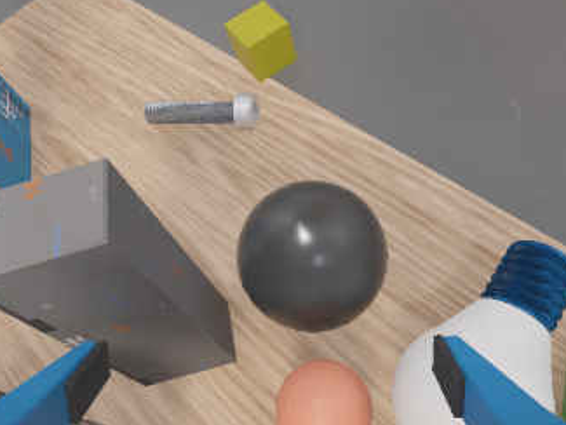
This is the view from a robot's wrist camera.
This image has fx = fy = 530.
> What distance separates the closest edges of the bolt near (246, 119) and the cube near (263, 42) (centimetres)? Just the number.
1.9
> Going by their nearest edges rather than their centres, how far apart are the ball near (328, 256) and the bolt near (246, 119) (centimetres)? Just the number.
6.4
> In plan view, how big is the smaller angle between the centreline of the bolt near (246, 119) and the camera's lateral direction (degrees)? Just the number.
10
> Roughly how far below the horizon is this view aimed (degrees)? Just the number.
57
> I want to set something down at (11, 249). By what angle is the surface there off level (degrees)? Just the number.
0
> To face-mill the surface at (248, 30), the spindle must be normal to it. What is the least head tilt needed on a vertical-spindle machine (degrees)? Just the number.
1
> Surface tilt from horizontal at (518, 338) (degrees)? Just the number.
27
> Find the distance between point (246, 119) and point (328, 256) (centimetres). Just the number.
11.4
